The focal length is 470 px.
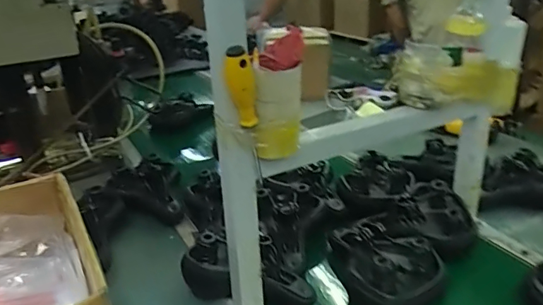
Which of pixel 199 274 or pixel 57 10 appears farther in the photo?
pixel 57 10

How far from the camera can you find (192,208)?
1.07 m

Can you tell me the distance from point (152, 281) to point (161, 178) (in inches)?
10.23

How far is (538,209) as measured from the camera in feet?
3.43

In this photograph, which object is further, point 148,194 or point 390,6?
point 390,6

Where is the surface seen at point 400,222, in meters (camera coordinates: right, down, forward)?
(0.270, 0.147, 0.972)

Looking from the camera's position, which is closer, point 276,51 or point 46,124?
point 276,51

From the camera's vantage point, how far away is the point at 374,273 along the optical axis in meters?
0.80

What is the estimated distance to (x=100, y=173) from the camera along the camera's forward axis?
131.0 cm

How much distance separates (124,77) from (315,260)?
2.269 ft

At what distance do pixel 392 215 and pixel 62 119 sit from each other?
0.93 meters

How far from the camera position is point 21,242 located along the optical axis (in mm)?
817

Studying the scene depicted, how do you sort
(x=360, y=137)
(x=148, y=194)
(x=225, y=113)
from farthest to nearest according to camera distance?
(x=148, y=194)
(x=360, y=137)
(x=225, y=113)

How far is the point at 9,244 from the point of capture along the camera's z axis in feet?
2.65

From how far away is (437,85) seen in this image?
2.607 feet

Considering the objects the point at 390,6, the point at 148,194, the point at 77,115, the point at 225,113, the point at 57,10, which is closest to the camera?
the point at 225,113

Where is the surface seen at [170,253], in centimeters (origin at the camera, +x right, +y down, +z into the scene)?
(-21.7, 21.6, 101.4)

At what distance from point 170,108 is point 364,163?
0.70 m

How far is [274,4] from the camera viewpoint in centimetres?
211.9

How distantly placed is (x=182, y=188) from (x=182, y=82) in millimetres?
924

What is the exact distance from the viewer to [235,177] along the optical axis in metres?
0.71

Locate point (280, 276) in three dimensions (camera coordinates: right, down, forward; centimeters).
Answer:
(1.7, 22.8, 85.8)

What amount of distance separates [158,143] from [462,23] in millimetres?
1107
